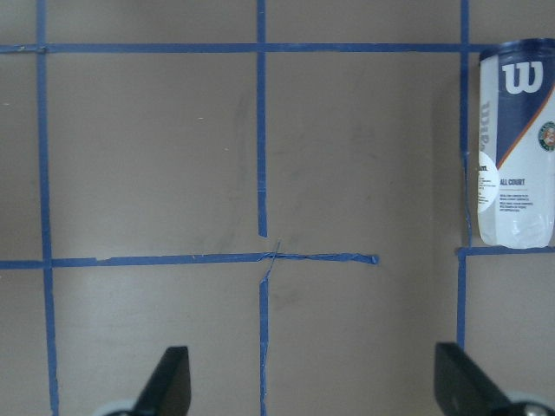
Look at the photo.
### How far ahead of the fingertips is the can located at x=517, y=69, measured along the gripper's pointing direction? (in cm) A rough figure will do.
27 cm

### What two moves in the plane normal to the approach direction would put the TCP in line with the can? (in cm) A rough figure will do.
right 23 cm, up 17 cm

